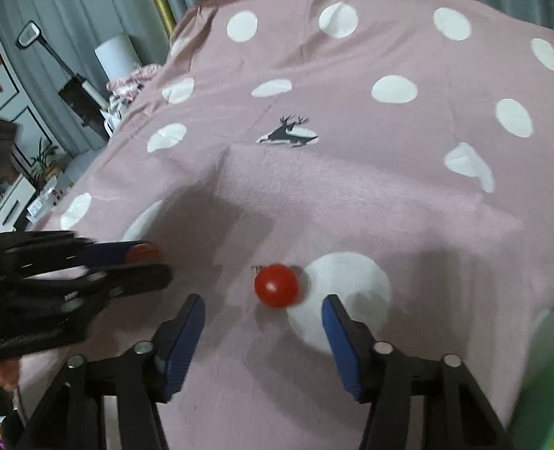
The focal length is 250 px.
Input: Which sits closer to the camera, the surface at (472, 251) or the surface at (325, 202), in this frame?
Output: The surface at (472, 251) is in front.
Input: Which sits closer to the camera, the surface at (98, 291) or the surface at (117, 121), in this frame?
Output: The surface at (98, 291) is in front.
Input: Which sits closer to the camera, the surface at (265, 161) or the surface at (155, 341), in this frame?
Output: The surface at (155, 341) is in front.
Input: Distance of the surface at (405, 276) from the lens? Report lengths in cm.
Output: Roughly 14.7 centimeters from the viewpoint.
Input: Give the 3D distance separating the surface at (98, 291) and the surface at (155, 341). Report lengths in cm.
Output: They're about 4.8 centimeters apart.
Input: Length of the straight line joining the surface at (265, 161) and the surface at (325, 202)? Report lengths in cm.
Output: Roughly 6.7 centimeters in a straight line.
